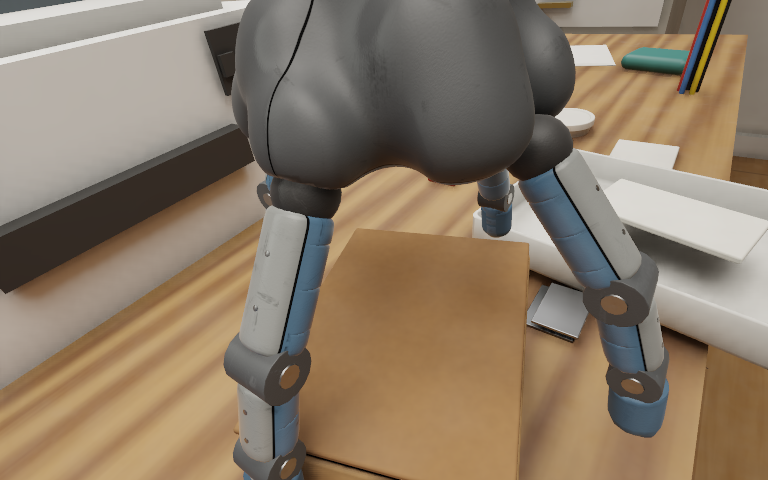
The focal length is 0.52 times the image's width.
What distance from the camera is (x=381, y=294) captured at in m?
0.24

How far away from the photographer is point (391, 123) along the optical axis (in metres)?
0.12

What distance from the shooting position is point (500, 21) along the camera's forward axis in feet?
0.36

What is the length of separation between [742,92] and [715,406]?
157.5 centimetres

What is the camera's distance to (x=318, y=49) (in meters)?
0.12

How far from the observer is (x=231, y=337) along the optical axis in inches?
13.95

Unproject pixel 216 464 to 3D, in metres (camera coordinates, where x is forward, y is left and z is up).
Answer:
(0.266, 0.108, -0.145)

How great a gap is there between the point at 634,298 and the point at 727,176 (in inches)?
17.95

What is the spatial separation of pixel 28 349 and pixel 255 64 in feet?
1.21

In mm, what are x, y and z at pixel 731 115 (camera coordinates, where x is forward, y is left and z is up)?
(595, -501, 179)

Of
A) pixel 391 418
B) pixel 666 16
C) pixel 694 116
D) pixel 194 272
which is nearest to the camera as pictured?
pixel 391 418

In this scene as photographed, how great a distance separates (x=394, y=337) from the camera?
0.690ft

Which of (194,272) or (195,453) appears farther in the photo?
(194,272)

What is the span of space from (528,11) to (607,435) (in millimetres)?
243

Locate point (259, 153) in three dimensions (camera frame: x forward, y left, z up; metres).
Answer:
(0.126, 0.038, 0.026)

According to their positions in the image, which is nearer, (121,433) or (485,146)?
(485,146)

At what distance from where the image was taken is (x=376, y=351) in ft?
0.67

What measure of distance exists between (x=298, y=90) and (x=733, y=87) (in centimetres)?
84.8

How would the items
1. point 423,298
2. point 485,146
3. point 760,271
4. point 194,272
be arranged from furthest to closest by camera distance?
point 194,272
point 760,271
point 423,298
point 485,146

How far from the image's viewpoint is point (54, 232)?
0.32 meters

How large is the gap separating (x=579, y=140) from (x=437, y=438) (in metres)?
0.54

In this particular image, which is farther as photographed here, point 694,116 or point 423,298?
point 694,116

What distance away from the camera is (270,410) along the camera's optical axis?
0.458ft
